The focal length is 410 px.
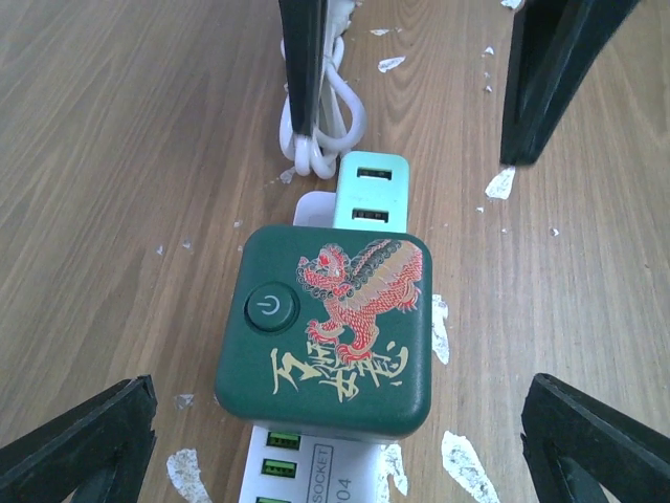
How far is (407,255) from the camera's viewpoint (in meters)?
0.117

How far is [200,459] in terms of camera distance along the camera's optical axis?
0.176 m

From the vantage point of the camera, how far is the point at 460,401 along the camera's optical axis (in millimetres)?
186

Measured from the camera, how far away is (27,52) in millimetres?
288

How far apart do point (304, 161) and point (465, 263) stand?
10.0cm

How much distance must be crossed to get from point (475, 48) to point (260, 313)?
27.2cm

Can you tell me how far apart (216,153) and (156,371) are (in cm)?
13.0

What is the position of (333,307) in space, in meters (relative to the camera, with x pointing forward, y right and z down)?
(0.111, 0.000, 0.014)

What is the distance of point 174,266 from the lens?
0.216 m

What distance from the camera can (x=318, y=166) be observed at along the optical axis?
219 mm

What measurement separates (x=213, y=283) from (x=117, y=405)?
135 mm

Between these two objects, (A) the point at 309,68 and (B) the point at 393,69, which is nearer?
(A) the point at 309,68

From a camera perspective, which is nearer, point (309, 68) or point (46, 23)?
point (309, 68)

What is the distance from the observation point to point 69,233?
22.5 cm

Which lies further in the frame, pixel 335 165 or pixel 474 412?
pixel 335 165

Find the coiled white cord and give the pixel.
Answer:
[312,157]

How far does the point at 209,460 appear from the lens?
17.6cm

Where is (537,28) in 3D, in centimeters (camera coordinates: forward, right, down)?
(12.8, 6.4, -7.2)
